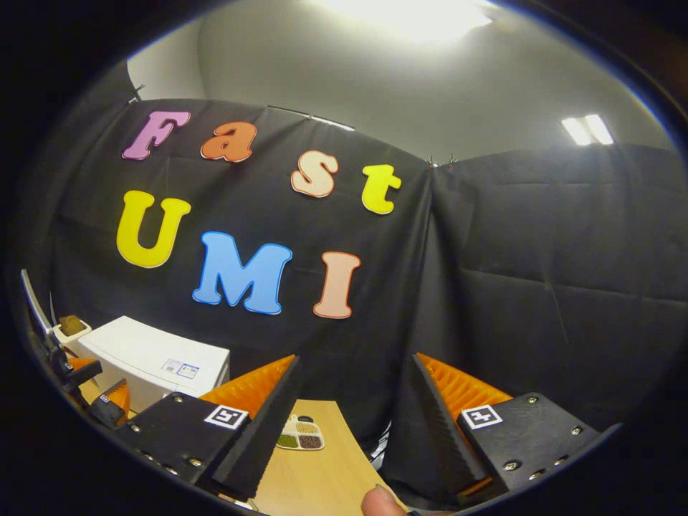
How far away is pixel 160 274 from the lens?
61.5 centimetres

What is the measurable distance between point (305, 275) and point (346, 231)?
0.248 m

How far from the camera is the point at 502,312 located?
1.860 ft

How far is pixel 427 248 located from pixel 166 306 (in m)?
1.056

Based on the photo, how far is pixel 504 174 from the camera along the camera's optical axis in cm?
74.7

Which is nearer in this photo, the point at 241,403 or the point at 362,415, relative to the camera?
the point at 241,403

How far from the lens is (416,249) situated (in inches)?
36.92

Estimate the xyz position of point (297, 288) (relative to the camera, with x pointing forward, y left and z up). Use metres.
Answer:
(0.795, 0.165, -0.122)

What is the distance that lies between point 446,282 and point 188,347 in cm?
90.0

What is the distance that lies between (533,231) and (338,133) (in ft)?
3.067

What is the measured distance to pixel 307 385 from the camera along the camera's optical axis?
0.753 meters

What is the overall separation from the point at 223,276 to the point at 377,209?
2.214 feet

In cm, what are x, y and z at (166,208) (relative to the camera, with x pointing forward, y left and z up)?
(62.2, 64.3, 20.4)

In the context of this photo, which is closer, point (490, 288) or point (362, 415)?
point (490, 288)

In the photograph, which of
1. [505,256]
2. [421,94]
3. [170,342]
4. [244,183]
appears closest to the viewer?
[170,342]

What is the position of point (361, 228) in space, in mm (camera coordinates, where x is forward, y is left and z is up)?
(913, -70, 136)

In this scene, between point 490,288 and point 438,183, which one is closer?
point 490,288

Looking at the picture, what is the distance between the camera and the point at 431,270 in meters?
0.844

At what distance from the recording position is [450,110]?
1.369m

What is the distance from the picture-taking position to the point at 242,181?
2.438ft

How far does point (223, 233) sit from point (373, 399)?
0.959 metres

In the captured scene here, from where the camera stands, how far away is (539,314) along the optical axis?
1.533 ft

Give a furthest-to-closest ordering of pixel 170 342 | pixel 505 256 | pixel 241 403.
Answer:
pixel 505 256
pixel 170 342
pixel 241 403
